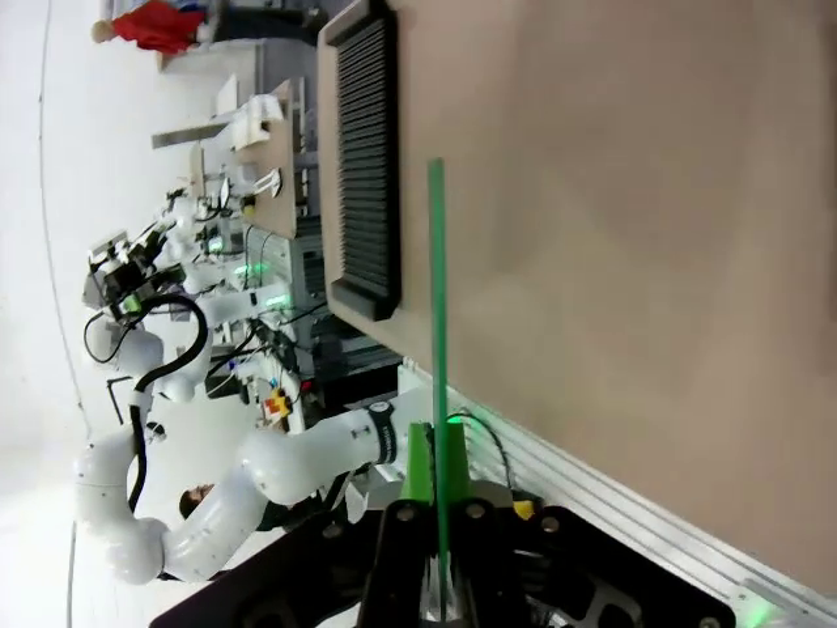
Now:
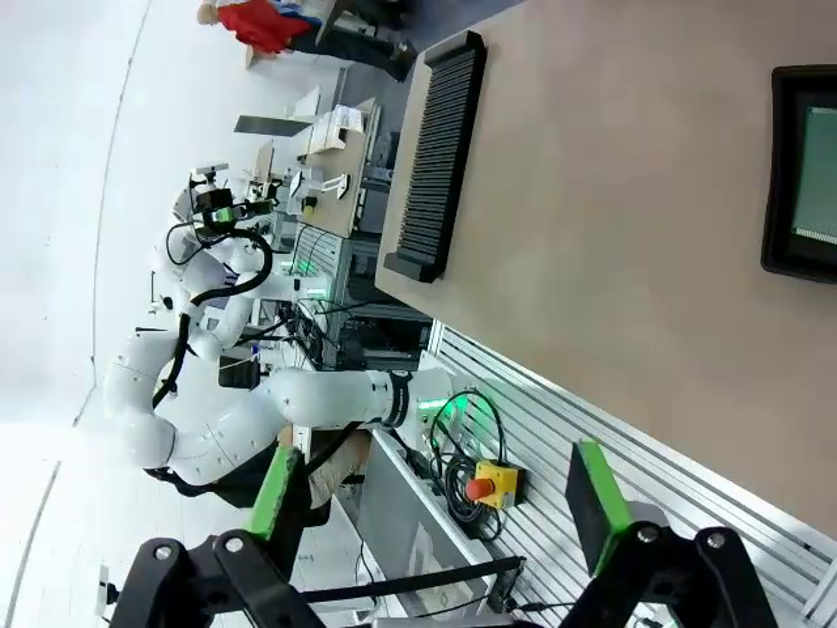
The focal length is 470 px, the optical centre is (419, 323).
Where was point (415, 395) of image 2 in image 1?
[401, 429]
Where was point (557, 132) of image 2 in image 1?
[512, 120]
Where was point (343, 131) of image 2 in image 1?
[264, 123]
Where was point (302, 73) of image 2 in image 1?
[218, 61]
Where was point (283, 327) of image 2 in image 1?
[254, 339]
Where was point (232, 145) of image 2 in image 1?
[162, 154]
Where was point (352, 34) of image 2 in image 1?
[257, 10]
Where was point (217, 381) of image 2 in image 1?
[207, 397]
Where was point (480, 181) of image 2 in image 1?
[422, 188]
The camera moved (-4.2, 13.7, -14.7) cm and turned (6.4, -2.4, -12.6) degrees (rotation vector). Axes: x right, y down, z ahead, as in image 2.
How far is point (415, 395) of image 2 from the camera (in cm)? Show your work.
Same point in image 1: (401, 429)
Lens distortion: small
With the camera's turn undone = (401, 429) rotated by (-6.4, 2.4, 12.6) degrees = (391, 481)
Shift in y = 481 − 395 = 86 px
Pixels from centre = 481 − 323 = 158 px
Depth = (focal length × move down − pixels from centre × move ahead) / shift = (470 × 13.7 − 158 × (-14.7)) / 86 = (6439 − (-2322.6)) / 86 = 8761.6 / 86 = 101.9 cm
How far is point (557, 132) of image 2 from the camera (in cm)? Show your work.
Same point in image 1: (512, 120)
Lens distortion: too large to triangulate
Depth by eye ≈ 59.9 cm
